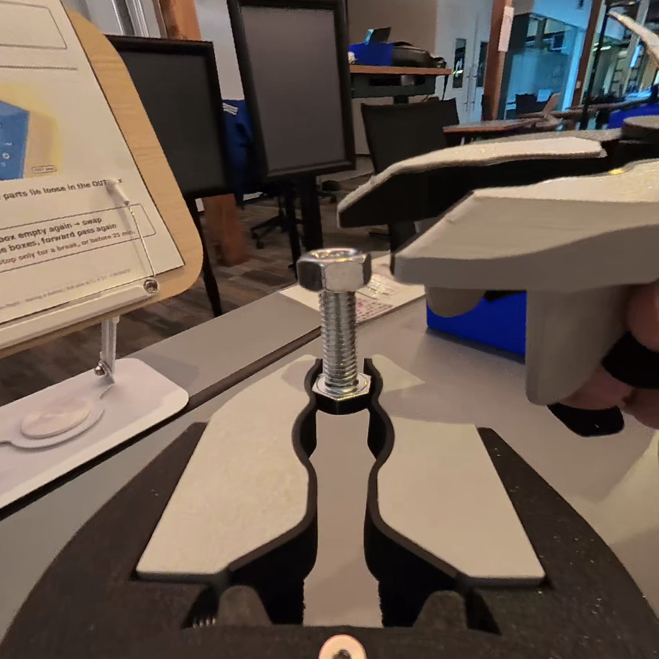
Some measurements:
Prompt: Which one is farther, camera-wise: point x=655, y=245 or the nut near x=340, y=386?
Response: the nut near x=340, y=386

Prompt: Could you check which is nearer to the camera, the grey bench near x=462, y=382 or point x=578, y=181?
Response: point x=578, y=181

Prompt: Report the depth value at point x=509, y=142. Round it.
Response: roughly 0.14 meters

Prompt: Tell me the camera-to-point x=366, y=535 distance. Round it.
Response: roughly 0.07 meters

